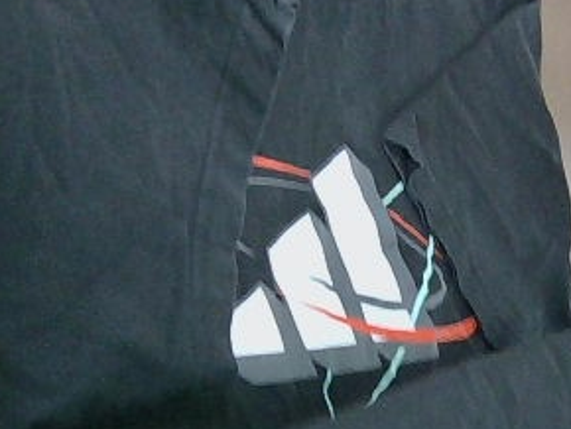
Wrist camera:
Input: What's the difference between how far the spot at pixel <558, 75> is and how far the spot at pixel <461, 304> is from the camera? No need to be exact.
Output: 14 cm
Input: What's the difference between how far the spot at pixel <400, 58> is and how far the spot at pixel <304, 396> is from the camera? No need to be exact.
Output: 12 cm
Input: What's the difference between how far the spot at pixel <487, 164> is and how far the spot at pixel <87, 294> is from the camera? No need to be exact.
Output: 21 cm
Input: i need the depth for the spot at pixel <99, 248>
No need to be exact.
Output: 32 cm
